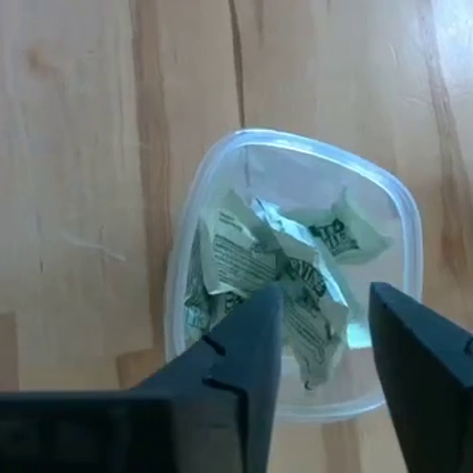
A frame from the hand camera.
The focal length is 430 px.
(1) State whether the small square cup seen at <293, 274> appears left or right of the gripper.
Solution: left
(2) Determine the axial distance between the fingertips and the small square cup seen at <293, 274>. A rough figure will do.
Solution: approx. 3 centimetres
